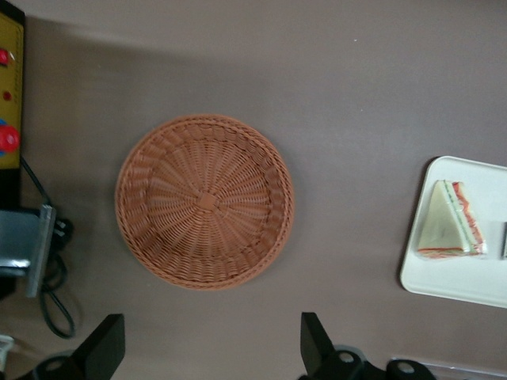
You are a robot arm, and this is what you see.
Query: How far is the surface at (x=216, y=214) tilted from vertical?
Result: 89°
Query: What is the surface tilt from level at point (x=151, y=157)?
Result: 47°
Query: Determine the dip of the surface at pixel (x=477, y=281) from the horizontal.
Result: 1°
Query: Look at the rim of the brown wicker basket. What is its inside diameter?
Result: 270 millimetres
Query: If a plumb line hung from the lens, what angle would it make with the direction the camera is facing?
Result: 5°
